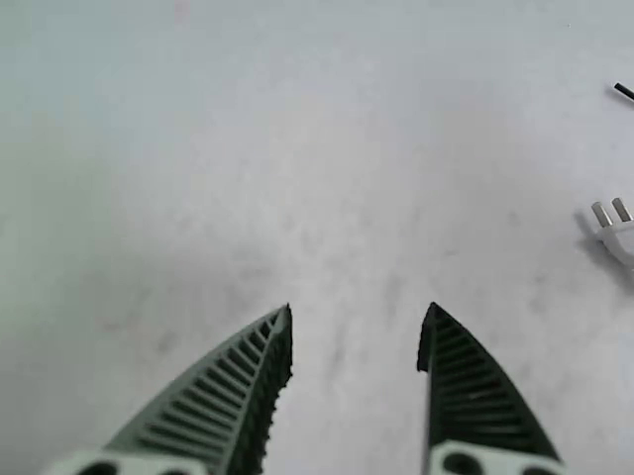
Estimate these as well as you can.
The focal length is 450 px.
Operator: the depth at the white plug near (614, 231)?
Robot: 20.5cm
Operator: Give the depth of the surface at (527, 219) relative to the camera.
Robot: 20.8cm
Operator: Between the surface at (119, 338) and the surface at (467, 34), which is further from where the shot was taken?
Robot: the surface at (467, 34)
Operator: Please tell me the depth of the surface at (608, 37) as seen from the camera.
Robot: 24.1cm
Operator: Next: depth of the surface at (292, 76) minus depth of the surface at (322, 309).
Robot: 3.5cm
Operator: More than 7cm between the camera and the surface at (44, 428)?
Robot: yes
